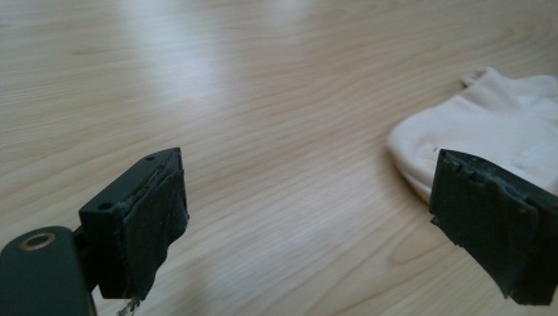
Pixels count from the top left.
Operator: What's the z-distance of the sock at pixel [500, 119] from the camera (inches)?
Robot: Around 8.2 in.
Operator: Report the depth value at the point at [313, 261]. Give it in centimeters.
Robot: About 12.9 cm.
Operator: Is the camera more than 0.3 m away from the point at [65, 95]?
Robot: No.
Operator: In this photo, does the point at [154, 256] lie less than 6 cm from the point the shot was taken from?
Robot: No.
